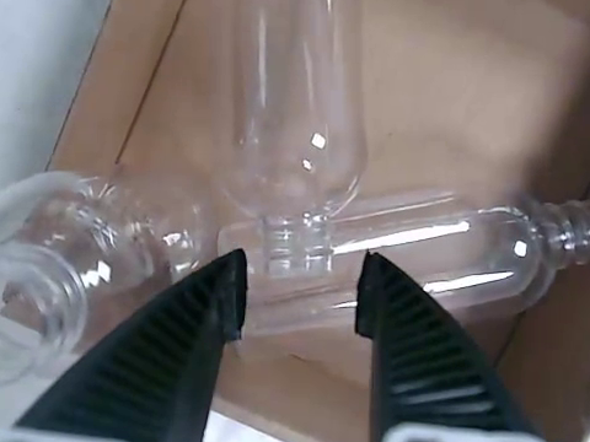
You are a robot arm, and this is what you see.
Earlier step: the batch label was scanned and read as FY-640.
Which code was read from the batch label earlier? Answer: The batch label was read as FY-640.
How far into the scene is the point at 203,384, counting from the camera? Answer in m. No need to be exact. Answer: Approx. 0.11 metres.
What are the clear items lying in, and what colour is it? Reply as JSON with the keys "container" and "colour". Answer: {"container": "cardboard box", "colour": "brown"}
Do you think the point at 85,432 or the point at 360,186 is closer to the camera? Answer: The point at 85,432.
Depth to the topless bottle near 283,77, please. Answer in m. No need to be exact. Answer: Approx. 0.18 metres.
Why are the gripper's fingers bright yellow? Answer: The gripper's fingers aren't yellow; they are black.
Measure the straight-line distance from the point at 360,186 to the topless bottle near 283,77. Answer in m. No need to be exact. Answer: Approx. 0.05 metres.
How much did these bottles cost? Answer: Can't tell from the photo.
